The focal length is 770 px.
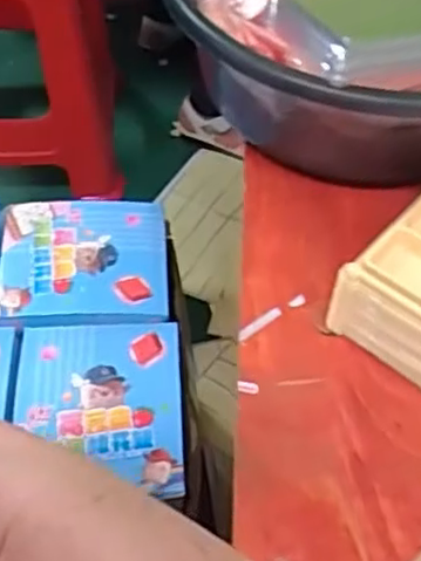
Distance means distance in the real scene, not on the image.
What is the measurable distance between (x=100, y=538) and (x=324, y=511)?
175 millimetres

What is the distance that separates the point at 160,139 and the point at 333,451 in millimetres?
1143

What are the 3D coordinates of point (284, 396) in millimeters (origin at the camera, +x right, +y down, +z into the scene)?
(38, 59, 400)

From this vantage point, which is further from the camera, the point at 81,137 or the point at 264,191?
the point at 81,137

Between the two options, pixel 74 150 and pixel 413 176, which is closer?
pixel 413 176

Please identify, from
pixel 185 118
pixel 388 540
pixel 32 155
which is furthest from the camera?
pixel 185 118

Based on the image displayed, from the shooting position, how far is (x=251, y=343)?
16.40 inches

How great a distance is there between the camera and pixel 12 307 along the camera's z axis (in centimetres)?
74.8

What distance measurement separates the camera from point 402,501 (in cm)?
36.7

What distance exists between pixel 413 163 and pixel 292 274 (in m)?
0.10

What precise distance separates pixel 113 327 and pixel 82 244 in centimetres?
10.3

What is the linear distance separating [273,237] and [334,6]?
14.4 cm

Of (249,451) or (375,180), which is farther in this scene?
(375,180)

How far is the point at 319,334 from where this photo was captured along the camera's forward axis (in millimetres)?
423

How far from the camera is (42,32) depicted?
3.695 ft

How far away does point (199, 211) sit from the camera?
1354mm

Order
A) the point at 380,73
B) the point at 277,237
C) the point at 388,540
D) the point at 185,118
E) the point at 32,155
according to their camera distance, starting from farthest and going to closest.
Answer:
the point at 185,118 > the point at 32,155 > the point at 277,237 > the point at 380,73 > the point at 388,540

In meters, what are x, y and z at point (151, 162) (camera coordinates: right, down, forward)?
(-0.112, -0.228, 1.479)

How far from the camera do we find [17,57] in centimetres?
149.7

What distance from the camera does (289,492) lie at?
14.64 inches

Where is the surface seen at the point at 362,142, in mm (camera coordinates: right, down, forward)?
(89, -80, 443)

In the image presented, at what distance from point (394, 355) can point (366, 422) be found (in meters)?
0.04

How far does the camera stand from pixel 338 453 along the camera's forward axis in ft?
1.25
